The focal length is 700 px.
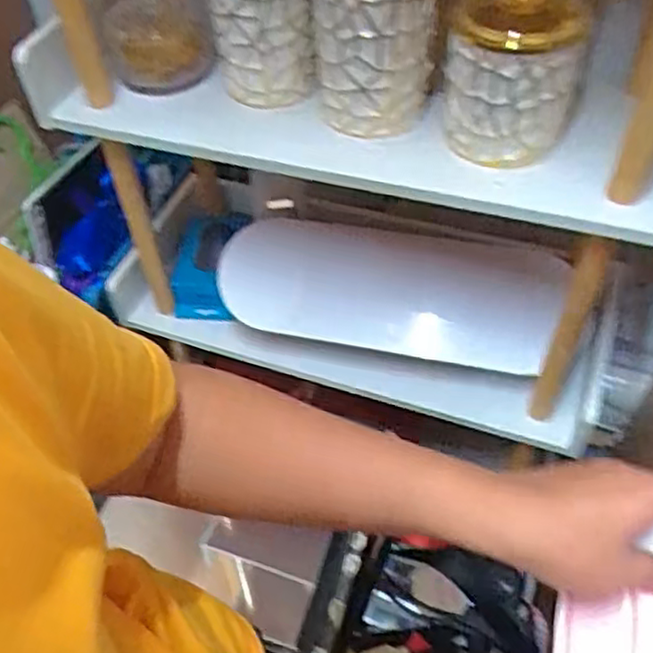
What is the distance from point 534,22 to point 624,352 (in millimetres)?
606

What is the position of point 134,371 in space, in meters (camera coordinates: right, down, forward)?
(-0.093, 0.022, 0.337)

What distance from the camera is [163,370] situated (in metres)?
0.37

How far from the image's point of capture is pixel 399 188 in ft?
2.03

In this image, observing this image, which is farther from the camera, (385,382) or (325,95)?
(385,382)

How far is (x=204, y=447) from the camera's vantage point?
1.321ft

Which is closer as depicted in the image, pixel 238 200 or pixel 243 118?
pixel 243 118

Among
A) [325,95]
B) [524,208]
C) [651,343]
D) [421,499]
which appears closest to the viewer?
[421,499]

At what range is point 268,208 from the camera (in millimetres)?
998

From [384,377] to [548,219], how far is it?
13.17 inches

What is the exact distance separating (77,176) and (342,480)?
839 mm

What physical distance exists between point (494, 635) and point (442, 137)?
65.1 cm

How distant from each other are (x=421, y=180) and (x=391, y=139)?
0.08m

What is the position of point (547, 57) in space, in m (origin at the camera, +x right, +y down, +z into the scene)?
(0.169, -0.206, 0.559)

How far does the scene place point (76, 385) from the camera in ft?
0.91

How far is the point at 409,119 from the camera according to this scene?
2.175ft

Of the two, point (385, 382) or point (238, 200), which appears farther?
point (238, 200)

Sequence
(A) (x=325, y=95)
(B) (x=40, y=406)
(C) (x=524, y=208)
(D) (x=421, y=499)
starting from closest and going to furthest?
(B) (x=40, y=406), (D) (x=421, y=499), (C) (x=524, y=208), (A) (x=325, y=95)

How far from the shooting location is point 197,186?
1.08m

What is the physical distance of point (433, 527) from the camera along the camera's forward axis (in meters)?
0.38

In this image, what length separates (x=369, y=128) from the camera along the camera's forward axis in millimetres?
676

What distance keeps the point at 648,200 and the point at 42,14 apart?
583 millimetres

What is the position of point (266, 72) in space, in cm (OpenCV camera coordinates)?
(-6.1, -25.4, 71.4)
